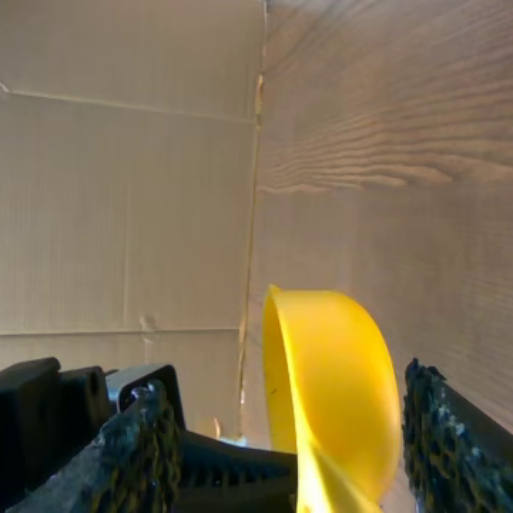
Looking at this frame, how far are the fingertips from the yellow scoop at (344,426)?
Approx. 1.0in
